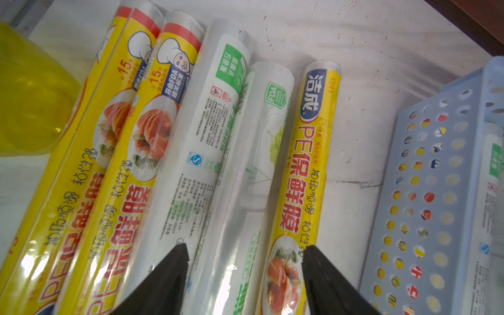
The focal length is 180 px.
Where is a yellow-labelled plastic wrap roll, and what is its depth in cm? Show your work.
Position in the image: (282, 293)
Edge pixels: (281, 185), (323, 193)
Size in the image = sqrt((323 - 281)**2 + (193 - 185)**2) = 43 px
Physical size ~ 3.8 cm
Depth = focal length * physical size / size in the image = 180 * 3.8 / 43 = 15.9 cm
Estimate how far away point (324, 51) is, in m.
0.22
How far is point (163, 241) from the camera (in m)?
0.13
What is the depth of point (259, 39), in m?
0.21
